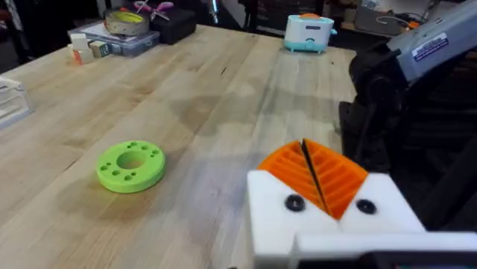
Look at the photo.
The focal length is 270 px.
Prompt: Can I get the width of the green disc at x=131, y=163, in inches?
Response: 3.4 in

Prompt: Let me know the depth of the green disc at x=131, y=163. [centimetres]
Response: 38.5 cm

